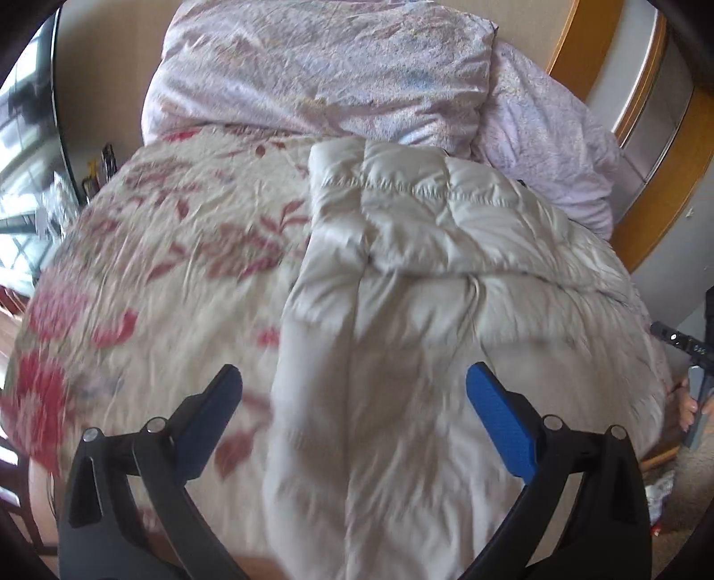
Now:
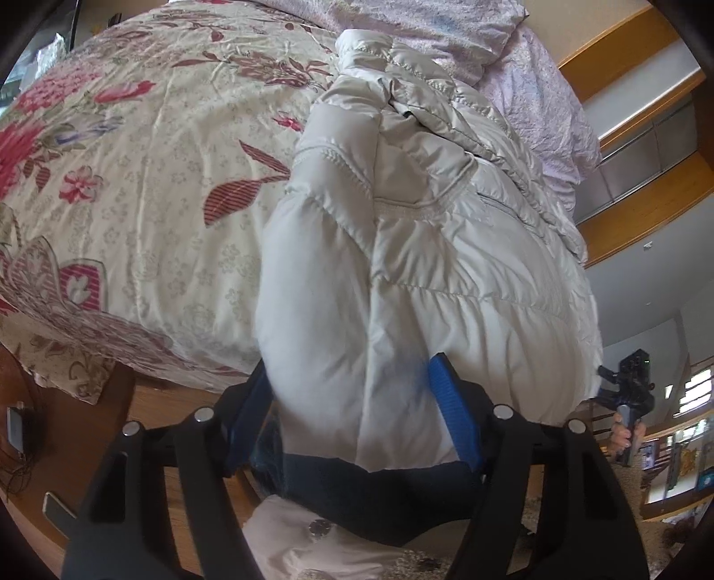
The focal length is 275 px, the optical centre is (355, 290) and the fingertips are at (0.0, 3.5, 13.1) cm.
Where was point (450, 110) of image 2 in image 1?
[441, 237]
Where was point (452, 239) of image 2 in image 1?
[447, 431]
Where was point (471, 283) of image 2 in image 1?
[461, 478]
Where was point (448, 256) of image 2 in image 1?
[434, 462]
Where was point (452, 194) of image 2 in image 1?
[451, 368]
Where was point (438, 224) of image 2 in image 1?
[431, 420]
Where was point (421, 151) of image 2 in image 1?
[408, 329]
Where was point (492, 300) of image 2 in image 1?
[484, 486]
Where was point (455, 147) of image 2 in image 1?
[454, 289]
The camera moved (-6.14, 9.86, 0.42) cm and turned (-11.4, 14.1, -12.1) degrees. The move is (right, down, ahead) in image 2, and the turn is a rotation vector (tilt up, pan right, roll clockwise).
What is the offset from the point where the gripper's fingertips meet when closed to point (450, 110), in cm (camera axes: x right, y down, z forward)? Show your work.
Same point in image 1: (441, 237)
Lens distortion: too large to triangulate
Depth: about 21.3 cm
Right of the camera: about 9.2 cm
Down from the camera: about -17.5 cm
Offset = (right, down, depth) - fingertips = (9.2, -17.5, 21.3) - (0.0, 3.5, 13.1) = (9.2, -21.0, 8.2) cm
Between the fingers? no
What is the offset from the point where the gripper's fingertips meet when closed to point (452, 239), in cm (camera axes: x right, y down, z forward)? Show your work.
Same point in image 1: (447, 431)
Lens distortion: too large to triangulate
Depth: about 15.0 cm
Right of the camera: about 5.6 cm
Down from the camera: about -3.0 cm
Offset = (right, down, depth) - fingertips = (5.6, -3.0, 15.0) - (0.0, 3.5, 13.1) = (5.6, -6.5, 1.9) cm
Between the fingers? no
